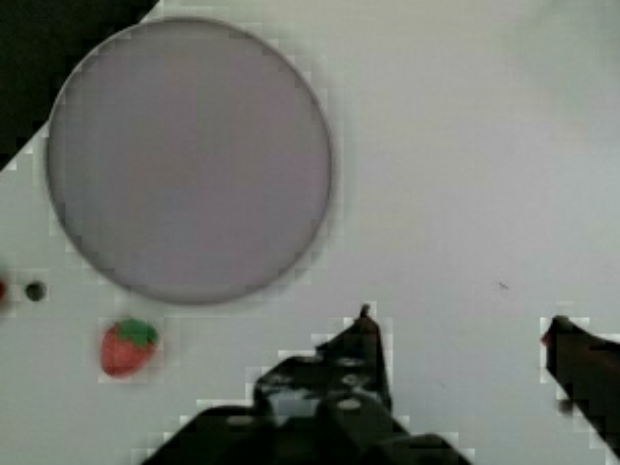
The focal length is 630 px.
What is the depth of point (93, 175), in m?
0.523
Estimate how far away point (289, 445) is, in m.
0.107
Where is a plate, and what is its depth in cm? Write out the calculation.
Location: (187, 158)
Edges: (47, 181), (331, 140)
Apparent size = √((331 − 47)² + (181 − 140)²) = 287 px
Physical size ≈ 23.9 cm
Distance = focal length × physical size ÷ apparent size = 630 × 23.9 ÷ 287 = 52.5 cm
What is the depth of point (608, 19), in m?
0.570
